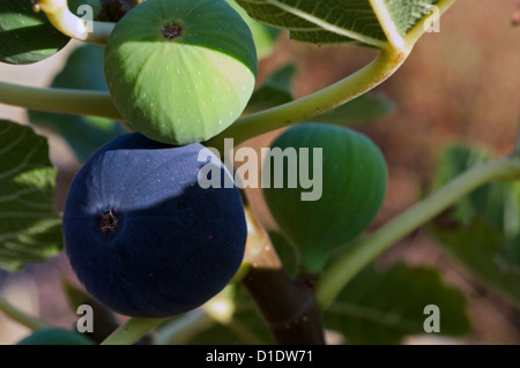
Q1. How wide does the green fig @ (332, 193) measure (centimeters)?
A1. Approximately 4.0 cm.

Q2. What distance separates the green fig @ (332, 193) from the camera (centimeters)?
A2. Approximately 34.2 cm.

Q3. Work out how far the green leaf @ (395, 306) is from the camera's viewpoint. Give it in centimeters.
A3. Approximately 43.7 cm.

